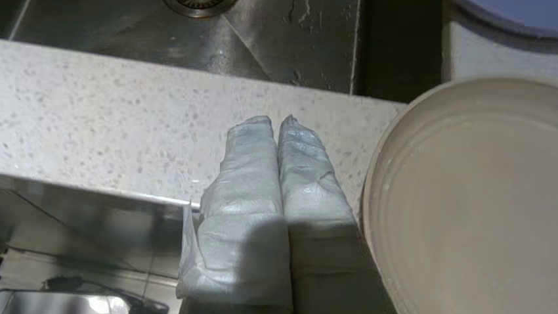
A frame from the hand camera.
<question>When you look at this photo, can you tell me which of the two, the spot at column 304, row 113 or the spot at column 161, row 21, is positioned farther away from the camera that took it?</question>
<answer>the spot at column 161, row 21</answer>
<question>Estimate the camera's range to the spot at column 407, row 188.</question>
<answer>approx. 29.4cm</answer>
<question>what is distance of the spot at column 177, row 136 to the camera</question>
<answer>approx. 28.3cm</answer>
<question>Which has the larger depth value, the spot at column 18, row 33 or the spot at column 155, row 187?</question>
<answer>the spot at column 18, row 33</answer>
